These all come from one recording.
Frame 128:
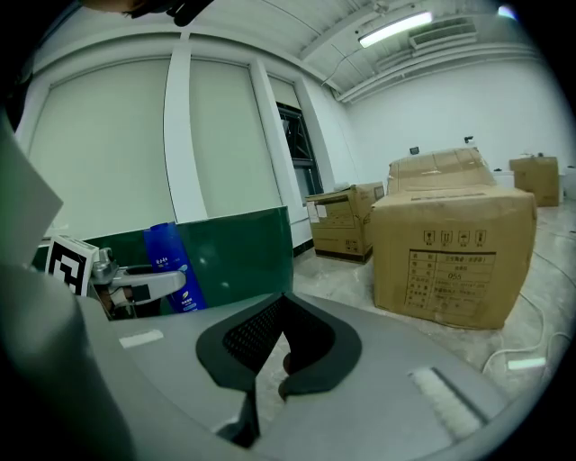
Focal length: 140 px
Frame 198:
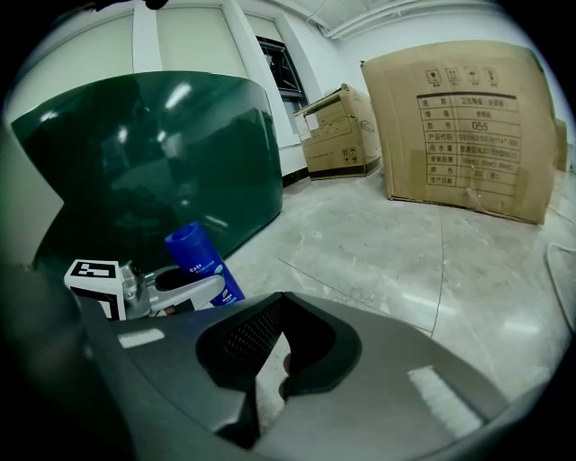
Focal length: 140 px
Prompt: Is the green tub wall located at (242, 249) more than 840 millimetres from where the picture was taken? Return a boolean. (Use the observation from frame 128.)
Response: false

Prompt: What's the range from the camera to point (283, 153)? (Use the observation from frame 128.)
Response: around 1220 millimetres

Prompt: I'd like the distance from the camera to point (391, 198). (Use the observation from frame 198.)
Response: around 375 millimetres

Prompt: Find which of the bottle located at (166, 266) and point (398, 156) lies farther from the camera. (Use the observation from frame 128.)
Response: point (398, 156)

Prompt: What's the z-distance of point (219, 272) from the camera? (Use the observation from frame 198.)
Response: around 181 millimetres

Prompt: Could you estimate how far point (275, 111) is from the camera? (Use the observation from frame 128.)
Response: around 1166 millimetres

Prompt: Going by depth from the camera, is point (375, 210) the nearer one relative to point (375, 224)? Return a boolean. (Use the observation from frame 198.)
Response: false

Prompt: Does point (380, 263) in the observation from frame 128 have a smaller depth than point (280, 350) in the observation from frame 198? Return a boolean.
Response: false

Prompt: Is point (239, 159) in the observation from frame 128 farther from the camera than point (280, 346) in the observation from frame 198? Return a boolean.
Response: true

